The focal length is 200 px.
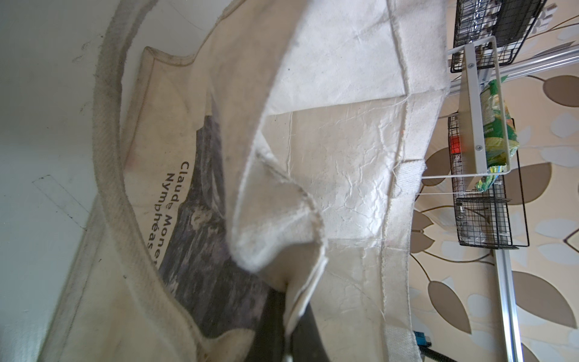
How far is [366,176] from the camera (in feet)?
0.74

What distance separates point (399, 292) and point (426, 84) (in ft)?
0.65

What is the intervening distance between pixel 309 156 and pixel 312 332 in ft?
0.62

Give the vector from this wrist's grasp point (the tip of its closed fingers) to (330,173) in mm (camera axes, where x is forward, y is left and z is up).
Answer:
(141, -55, 61)

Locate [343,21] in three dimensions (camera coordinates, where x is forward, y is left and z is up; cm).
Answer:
(14.2, -4.2, 10.6)

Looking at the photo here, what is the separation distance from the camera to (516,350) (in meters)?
0.54

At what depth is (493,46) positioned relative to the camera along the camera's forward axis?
0.33 metres

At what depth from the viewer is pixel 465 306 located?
618mm

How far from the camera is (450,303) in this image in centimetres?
63.9

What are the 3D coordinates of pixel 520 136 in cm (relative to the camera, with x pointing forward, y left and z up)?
(60.0, -70.3, 13.0)

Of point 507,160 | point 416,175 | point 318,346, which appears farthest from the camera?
point 507,160

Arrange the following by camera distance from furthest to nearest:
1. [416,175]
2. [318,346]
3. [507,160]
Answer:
1. [507,160]
2. [416,175]
3. [318,346]

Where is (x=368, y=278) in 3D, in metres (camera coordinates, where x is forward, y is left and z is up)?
(0.235, -0.098, -0.103)

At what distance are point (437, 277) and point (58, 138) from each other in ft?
3.02

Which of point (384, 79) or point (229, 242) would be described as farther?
point (384, 79)

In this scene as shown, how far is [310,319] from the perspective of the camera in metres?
0.07

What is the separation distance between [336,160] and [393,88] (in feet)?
0.27

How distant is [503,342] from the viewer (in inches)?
22.32

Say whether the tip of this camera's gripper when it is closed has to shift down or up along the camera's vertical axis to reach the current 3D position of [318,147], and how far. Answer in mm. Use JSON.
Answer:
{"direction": "up", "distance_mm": 89}

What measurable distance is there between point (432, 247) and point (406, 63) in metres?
0.71

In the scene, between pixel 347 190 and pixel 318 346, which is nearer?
pixel 318 346

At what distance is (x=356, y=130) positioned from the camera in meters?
0.22

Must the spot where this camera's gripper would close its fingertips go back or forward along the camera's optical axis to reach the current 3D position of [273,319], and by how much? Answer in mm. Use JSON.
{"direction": "back", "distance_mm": 23}

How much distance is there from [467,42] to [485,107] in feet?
0.37

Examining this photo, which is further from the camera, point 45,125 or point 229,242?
point 45,125

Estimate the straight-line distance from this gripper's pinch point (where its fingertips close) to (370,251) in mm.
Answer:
182

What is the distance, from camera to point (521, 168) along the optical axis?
1.922 feet
